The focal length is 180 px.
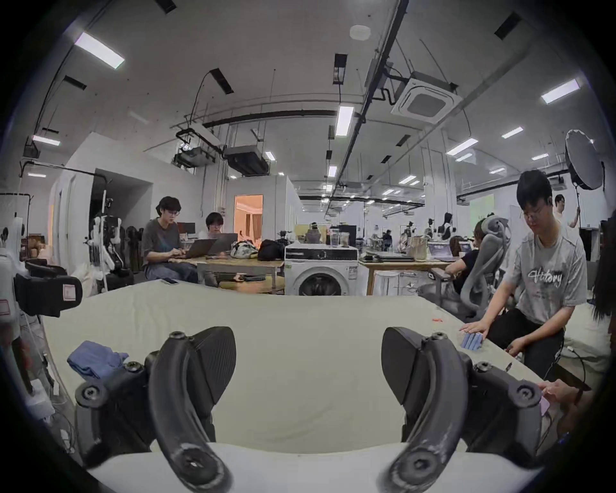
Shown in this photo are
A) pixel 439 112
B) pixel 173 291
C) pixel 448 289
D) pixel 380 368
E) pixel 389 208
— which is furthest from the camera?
pixel 389 208

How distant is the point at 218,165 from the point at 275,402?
686.4 cm

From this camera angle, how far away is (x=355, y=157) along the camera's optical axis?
25.674 ft

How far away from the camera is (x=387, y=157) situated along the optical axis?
7.503 meters

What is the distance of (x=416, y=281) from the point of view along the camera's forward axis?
3330 millimetres

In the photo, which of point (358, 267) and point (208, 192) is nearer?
point (358, 267)

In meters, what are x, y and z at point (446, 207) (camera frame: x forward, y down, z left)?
(5.082, -1.357, -4.834)

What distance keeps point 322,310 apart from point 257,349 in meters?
0.446

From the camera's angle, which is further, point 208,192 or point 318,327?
point 208,192

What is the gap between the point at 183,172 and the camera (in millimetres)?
4771

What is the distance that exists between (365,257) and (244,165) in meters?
5.260

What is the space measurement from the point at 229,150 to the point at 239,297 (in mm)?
5235

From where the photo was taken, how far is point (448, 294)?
1.206 meters

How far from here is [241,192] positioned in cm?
619.8

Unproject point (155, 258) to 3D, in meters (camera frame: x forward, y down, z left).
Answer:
(1.305, 0.106, 1.412)

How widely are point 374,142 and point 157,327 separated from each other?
8.619m

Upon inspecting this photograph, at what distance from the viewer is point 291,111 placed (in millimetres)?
3327

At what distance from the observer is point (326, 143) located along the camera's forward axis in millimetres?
7151

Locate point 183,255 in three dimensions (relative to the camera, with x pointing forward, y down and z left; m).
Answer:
(1.346, 0.080, 1.079)

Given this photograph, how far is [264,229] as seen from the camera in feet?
20.612

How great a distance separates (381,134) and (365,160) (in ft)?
6.038

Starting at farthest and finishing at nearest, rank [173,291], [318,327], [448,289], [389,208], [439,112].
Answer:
[389,208] → [439,112] → [448,289] → [173,291] → [318,327]

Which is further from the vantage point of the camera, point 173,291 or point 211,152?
point 211,152
